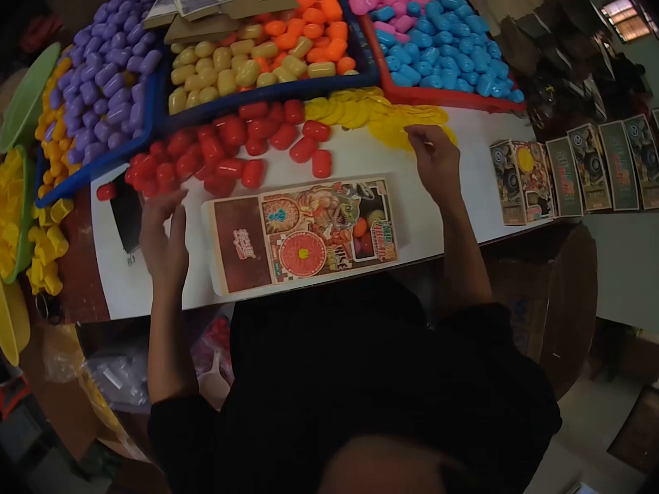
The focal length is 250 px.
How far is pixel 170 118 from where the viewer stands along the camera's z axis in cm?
30.8

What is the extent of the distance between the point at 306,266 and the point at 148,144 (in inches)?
12.90

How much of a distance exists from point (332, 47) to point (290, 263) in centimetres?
38.0

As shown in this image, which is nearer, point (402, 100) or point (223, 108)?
point (223, 108)

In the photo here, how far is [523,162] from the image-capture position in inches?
15.11

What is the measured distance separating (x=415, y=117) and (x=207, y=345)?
0.991m

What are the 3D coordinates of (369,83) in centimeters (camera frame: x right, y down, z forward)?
(6.5, -27.6, 35.8)

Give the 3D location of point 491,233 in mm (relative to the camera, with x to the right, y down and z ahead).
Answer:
(338, -27, 450)

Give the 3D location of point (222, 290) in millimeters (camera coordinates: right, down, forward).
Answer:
(-139, 56, 305)

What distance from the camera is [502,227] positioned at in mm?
456

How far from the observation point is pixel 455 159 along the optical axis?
0.994 feet

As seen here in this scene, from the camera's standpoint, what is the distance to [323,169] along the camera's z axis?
0.386m

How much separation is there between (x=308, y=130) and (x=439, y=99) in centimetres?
25.5

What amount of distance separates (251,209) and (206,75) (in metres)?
0.228

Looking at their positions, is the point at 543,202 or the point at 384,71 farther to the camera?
the point at 543,202

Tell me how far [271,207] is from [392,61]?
32.0 cm

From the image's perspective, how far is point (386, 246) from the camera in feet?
1.167

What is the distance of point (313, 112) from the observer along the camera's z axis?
381 mm

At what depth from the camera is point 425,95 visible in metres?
0.372

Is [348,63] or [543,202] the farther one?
[543,202]

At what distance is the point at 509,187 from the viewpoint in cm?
42.1
